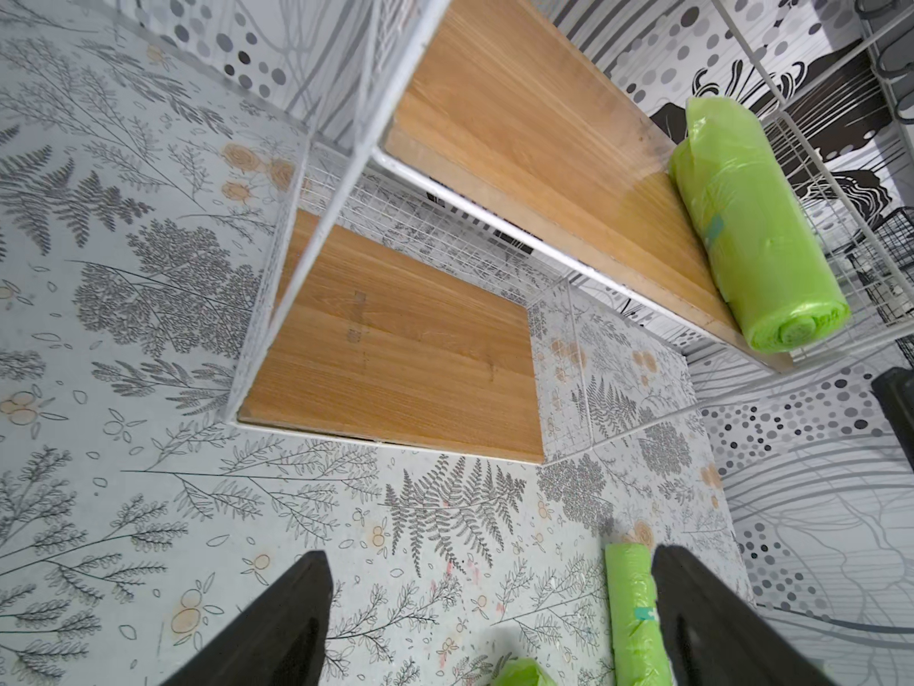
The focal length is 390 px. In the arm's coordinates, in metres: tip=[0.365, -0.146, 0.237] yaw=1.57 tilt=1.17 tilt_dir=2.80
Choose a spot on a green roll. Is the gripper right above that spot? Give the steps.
Green roll: pixel (769, 267)
Going straight down, the gripper lands at: (269, 595)
Gap right in the picture ≈ 0.142 m
Gap up in the picture ≈ 0.132 m
Picture right, in the arm's axes = (cos(yaw), sin(yaw)) = (cos(1.57), sin(1.57)) = (0.001, 1.000)
Picture up, in the arm's axes = (-sin(yaw), cos(yaw)) = (-1.000, 0.001)
Move = gap right × picture right + gap up × picture up = 0.142 × (0.001, 1.000) + 0.132 × (-1.000, 0.001) = (-0.132, 0.142) m
New position = tip + move = (0.365, -0.146) + (-0.132, 0.142) = (0.233, -0.004) m
Length of the move = √((-0.132)² + 0.142²) = 0.194 m
Lined up (within 0.02 m)? 0.194 ≥ 0.02, so no
